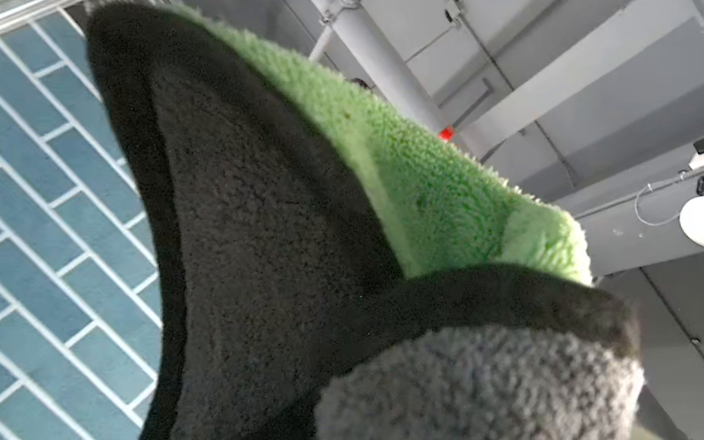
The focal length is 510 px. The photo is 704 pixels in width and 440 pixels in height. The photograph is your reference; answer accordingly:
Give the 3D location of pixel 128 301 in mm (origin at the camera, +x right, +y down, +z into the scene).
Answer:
(-244, 88, 663)

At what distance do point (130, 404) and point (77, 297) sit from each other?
0.126m

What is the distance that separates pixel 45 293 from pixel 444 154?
65.9 centimetres

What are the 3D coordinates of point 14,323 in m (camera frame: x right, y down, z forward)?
(-0.338, 0.101, 0.630)

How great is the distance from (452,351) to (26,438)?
0.665m

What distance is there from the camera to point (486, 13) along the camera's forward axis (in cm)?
244.9

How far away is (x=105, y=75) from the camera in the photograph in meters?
0.099

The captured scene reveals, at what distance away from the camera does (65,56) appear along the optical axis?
0.719 m

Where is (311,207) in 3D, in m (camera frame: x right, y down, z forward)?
(-0.005, -0.002, 0.083)

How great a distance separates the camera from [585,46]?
170.9cm

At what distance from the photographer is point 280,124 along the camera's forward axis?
0.081 m

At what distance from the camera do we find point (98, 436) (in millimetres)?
621

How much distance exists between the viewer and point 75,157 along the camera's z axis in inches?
27.24

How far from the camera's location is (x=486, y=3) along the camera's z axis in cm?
242.4

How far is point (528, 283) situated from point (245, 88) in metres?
0.050

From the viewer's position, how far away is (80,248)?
0.666 m
